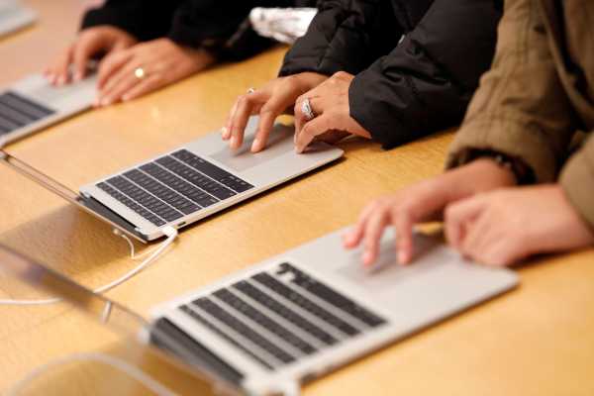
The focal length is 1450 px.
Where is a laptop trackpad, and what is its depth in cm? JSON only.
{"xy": [391, 268], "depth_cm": 133.0}
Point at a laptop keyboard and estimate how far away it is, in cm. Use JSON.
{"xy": [280, 317], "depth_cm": 129.0}
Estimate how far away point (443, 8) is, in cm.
160.6
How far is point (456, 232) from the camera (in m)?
1.312
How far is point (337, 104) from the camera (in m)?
1.673
